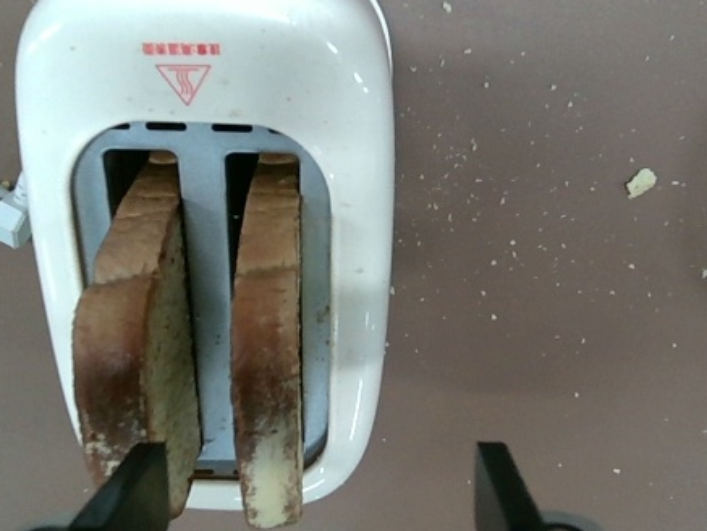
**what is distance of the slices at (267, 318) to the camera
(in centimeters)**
17.1 cm from the camera.

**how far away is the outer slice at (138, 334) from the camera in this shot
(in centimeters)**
I'd estimate 17.5 cm.

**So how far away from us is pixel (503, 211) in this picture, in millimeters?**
I'd say 384 mm.

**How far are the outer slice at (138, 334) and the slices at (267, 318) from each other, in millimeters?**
37 mm

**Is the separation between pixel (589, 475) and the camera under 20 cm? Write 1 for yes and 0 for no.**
0

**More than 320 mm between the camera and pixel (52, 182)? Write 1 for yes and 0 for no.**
0

